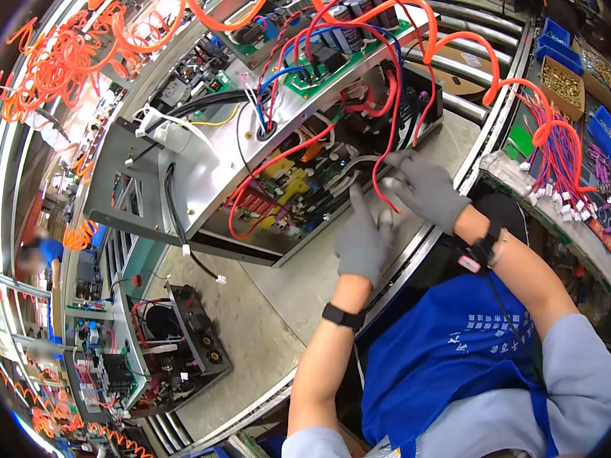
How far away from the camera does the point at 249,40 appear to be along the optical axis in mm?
253

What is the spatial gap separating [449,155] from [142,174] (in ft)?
1.90

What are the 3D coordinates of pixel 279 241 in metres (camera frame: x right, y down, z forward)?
(-0.057, 0.027, 0.509)

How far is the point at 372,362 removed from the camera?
448 mm

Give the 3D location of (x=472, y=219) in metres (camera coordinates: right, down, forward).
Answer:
(0.232, -0.011, 0.268)

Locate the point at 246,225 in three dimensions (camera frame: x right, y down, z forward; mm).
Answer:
(-106, -6, 414)

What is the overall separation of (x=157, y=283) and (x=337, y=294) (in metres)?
0.83

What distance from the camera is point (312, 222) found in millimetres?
497

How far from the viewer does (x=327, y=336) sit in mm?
303

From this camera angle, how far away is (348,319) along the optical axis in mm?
309

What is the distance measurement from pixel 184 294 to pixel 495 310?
0.72m

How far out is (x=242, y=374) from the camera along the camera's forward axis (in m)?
0.50

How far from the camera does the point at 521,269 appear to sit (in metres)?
0.22

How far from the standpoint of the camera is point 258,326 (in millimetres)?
513

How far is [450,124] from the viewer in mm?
407
